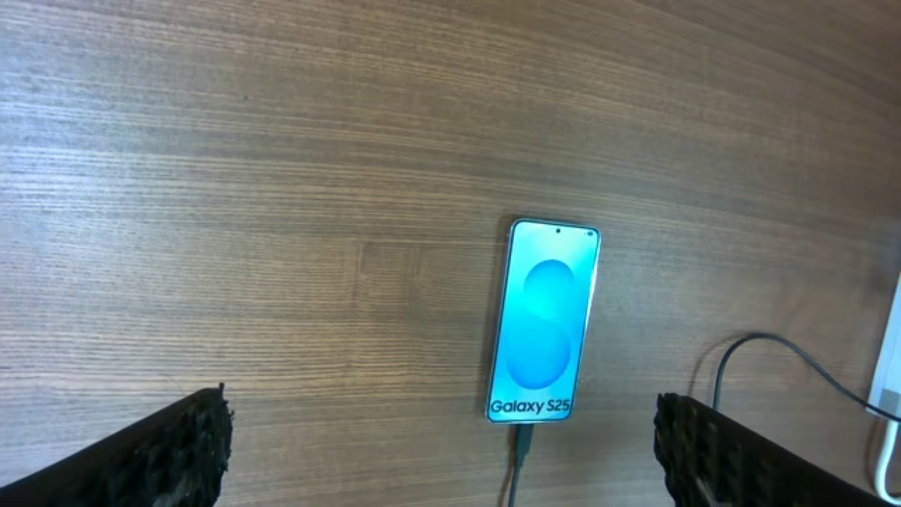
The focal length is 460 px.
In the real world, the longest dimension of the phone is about 5.7 inches.
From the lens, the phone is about 12.5 inches away.
